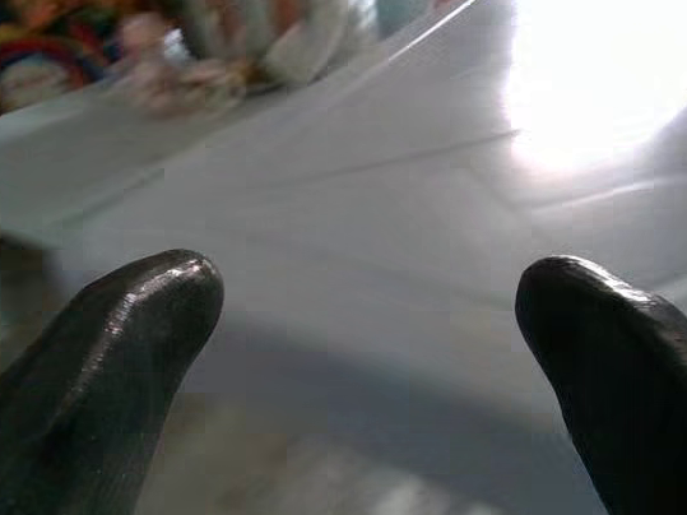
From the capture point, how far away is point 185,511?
84.0 cm

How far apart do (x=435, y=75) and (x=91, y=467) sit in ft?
1.257

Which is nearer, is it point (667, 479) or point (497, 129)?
point (667, 479)

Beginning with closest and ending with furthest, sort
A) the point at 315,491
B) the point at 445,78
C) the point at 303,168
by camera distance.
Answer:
1. the point at 303,168
2. the point at 445,78
3. the point at 315,491

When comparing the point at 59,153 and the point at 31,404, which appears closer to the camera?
the point at 31,404

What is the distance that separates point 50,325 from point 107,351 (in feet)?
0.034

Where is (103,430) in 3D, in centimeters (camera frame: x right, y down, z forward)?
(-3.0, 2.1, 6.3)

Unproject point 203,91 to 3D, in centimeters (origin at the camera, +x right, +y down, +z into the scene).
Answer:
(-26.9, -31.8, 97.8)

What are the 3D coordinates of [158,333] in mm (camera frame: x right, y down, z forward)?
(-29, 12, 79)

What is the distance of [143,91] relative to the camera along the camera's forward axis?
0.959 metres

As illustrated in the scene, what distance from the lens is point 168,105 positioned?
3.267 ft

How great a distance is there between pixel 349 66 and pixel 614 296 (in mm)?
370

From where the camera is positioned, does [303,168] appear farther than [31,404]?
Yes

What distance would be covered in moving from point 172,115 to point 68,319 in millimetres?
1031

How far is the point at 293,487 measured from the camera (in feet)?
2.854

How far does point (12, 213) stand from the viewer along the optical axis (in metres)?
0.794

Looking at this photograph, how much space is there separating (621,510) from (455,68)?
0.388 m

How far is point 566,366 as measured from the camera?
0.087 m

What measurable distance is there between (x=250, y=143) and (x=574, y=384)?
0.223m

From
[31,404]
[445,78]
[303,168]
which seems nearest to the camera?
[31,404]

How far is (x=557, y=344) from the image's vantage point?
91mm

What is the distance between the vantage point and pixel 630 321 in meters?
0.075

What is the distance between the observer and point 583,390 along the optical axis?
0.082 metres
